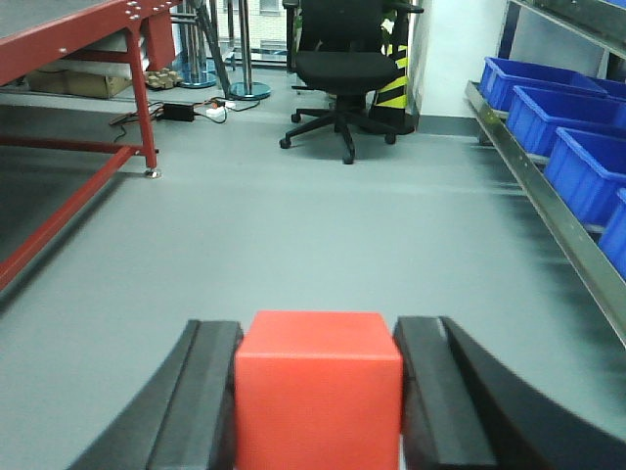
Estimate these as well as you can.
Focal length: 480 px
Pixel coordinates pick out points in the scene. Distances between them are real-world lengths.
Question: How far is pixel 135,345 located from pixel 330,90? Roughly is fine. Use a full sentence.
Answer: A straight line from pixel 135,345 to pixel 330,90 would be 5 feet long.

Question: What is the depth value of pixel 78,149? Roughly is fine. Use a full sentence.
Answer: Pixel 78,149 lies at roughly 8 feet from the camera.

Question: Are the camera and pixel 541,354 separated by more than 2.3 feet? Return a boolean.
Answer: True

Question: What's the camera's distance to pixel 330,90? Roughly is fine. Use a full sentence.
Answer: The picture puts pixel 330,90 at a depth of 8 feet.

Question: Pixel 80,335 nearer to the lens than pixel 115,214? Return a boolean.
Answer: True

